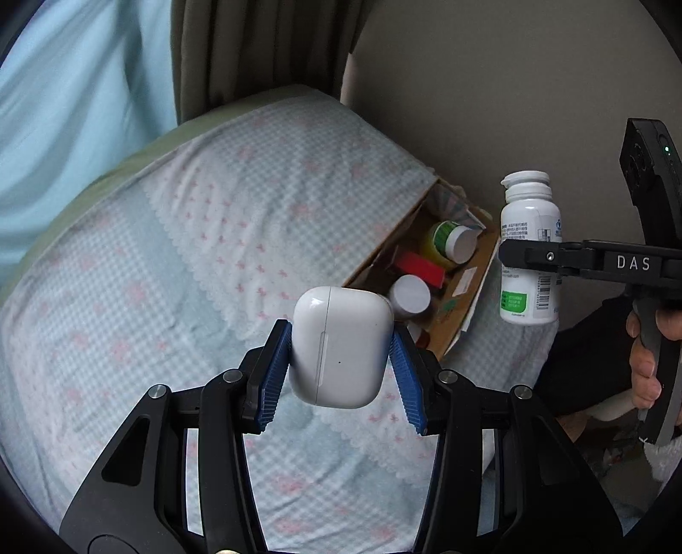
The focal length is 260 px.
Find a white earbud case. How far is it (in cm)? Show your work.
Location: (341, 350)
Opposite edges: (291, 342), (387, 353)
Size in the image = √((387 − 291)² + (353 − 342)²) = 97 px
True size ≈ 4.0 cm
Distance = focal length × true size ÷ size in the image = 260 × 4.0 ÷ 97 = 10.7 cm
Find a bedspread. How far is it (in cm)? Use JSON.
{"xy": [171, 277], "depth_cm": 38.7}
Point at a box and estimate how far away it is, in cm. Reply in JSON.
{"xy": [478, 281], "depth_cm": 39.6}
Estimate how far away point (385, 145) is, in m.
0.621
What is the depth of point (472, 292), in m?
0.389
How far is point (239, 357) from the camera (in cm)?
36.8
